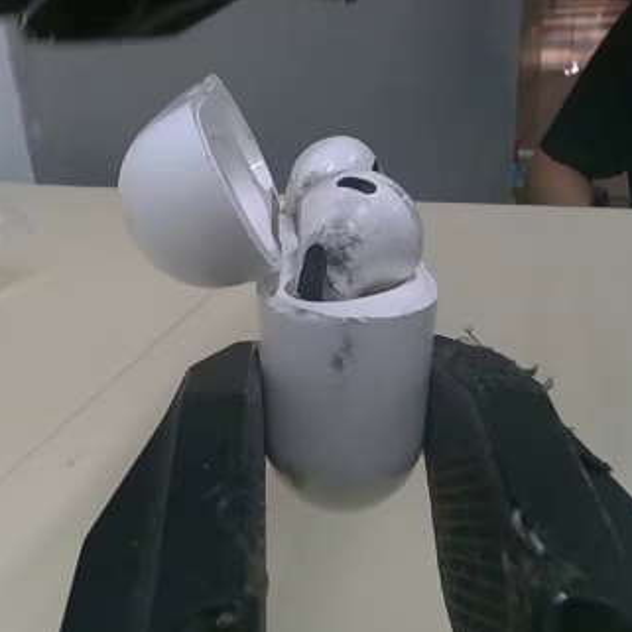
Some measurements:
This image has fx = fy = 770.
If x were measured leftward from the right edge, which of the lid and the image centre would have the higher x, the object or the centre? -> the object
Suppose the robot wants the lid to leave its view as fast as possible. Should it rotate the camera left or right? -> right
